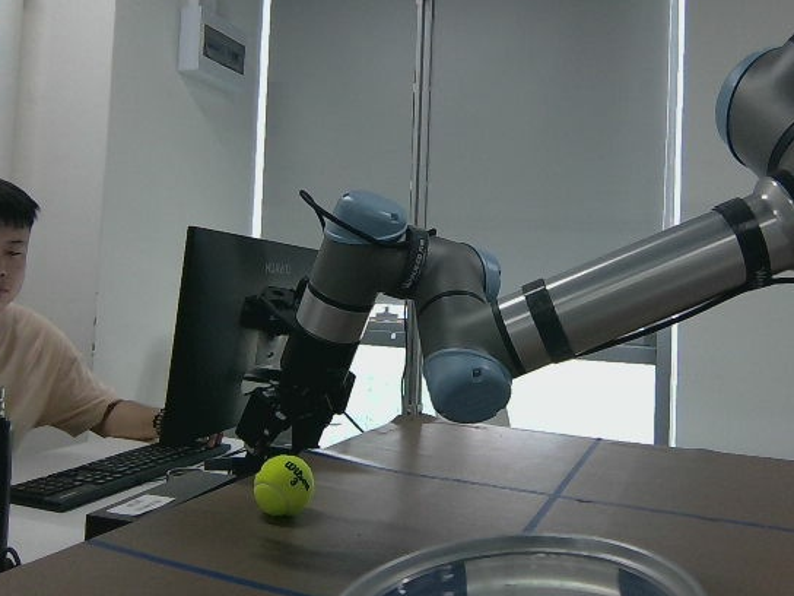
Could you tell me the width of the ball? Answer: ~2.7 in
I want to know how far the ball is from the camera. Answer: ~30.3 in
